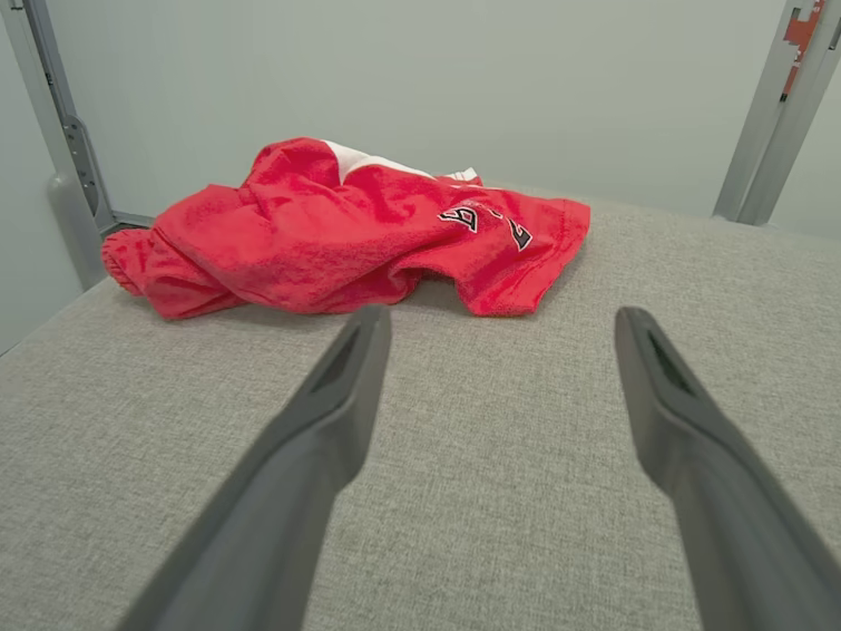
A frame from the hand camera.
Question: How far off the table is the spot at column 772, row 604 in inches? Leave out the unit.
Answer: 5.2

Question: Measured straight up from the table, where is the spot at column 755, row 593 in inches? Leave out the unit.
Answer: 5.1

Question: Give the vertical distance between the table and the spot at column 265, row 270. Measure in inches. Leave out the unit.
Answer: 1.3

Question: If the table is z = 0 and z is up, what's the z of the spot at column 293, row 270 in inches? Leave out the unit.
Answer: 1.3

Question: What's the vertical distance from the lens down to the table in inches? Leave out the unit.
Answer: 7.4

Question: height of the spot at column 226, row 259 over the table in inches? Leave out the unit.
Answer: 1.5

